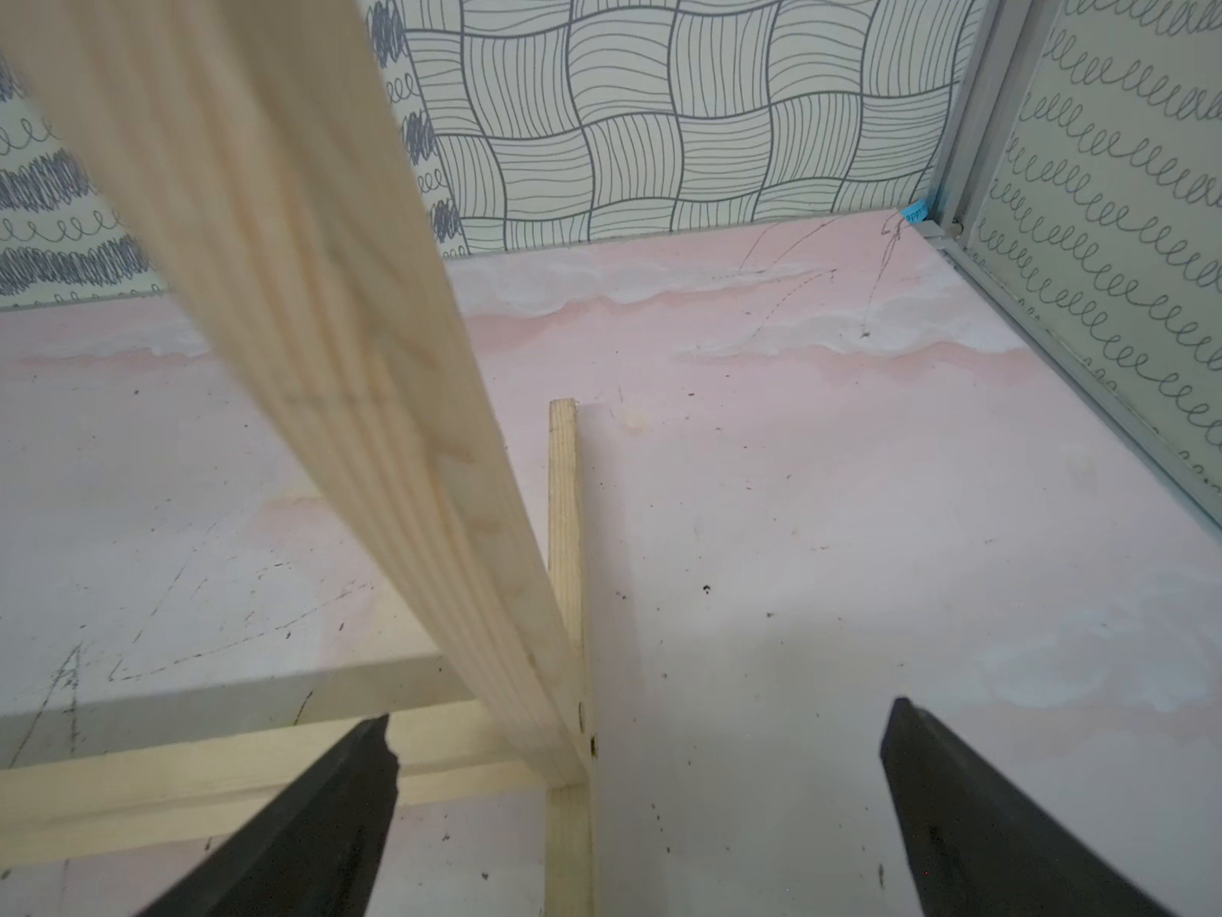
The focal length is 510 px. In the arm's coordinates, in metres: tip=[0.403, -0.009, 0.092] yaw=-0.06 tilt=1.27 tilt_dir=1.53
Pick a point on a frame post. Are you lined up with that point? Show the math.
Frame post: at (266, 278)
Where the gripper would land if lowered straight down: (652, 839)
Error right in the image ~ -0.023 m
Error up in the image ~ 0.002 m
Image right, in the arm's axes = (cos(yaw), sin(yaw)) = (cos(-0.06), sin(-0.06)) = (0.998, -0.060)
Image up, in the arm's axes = (-sin(yaw), cos(yaw)) = (0.060, 0.998)
Move = error right * image right + error up * image up = -0.023 * (0.998, -0.060) + 0.002 * (0.060, 0.998) = (-0.023, 0.003) m
New position = tip + move = (0.403, -0.009) + (-0.023, 0.003) = (0.380, -0.006) m
Length of the move = sqrt((-0.023)**2 + 0.003**2) = 0.023 m
Lined up (within 0.02 m)? 0.023 >= 0.02, so no
